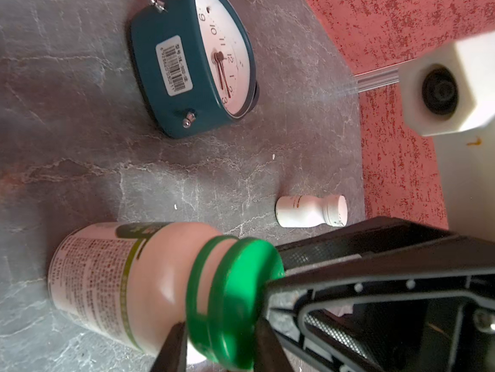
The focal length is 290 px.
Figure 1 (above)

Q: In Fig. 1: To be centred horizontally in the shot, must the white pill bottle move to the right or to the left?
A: Right
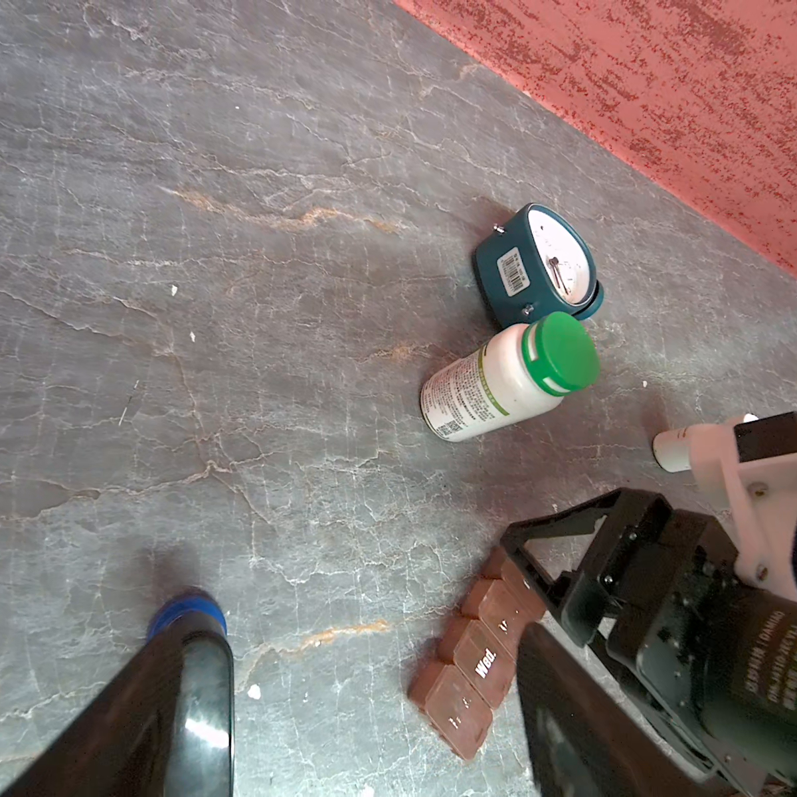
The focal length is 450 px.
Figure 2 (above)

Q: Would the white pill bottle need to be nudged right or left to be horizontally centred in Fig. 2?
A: Left
